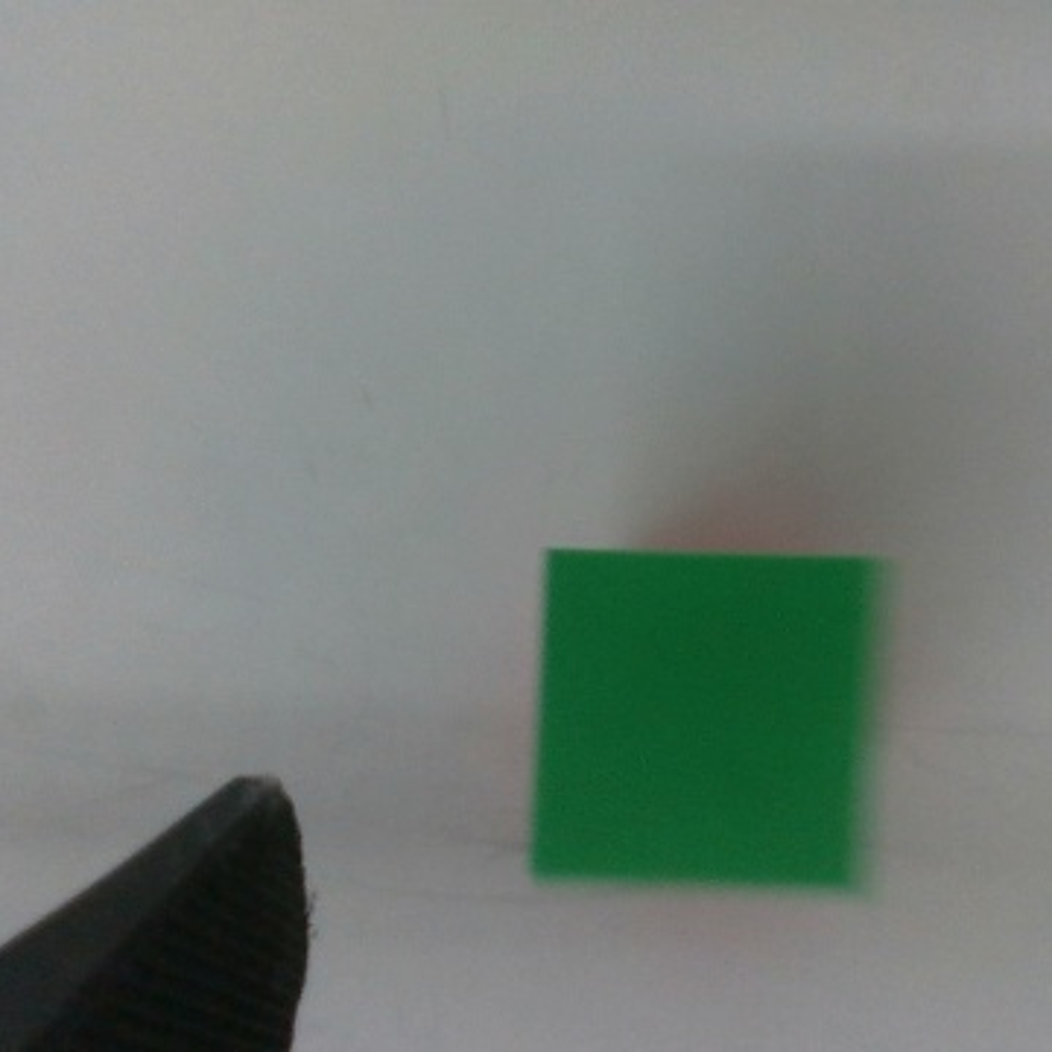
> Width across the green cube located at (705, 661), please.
About 5 cm.
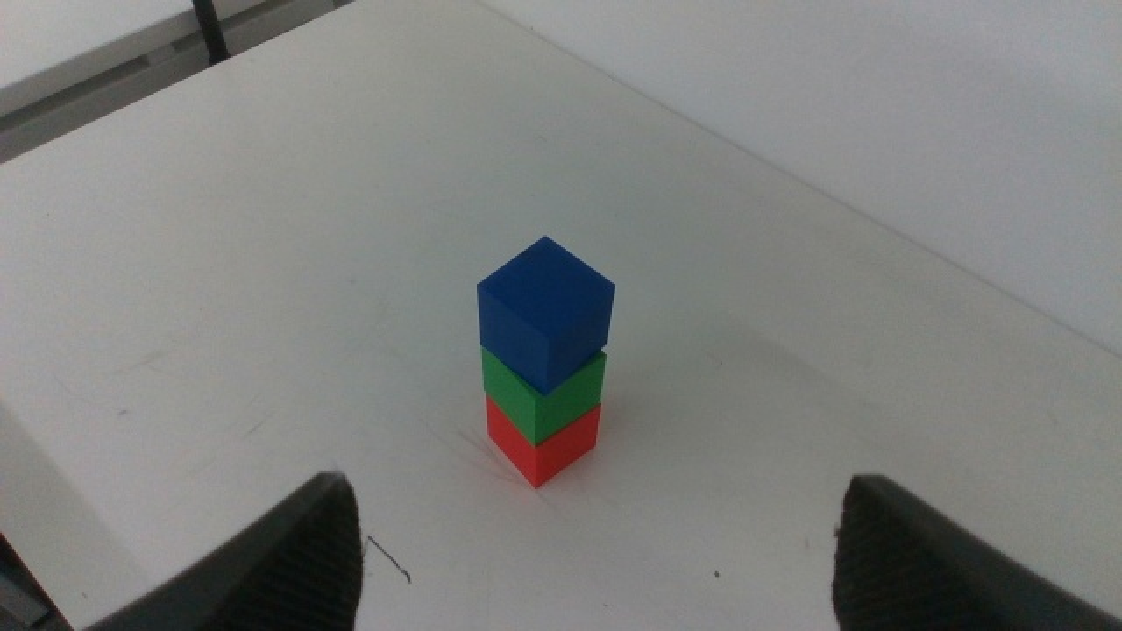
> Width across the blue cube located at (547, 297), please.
About 7 cm.
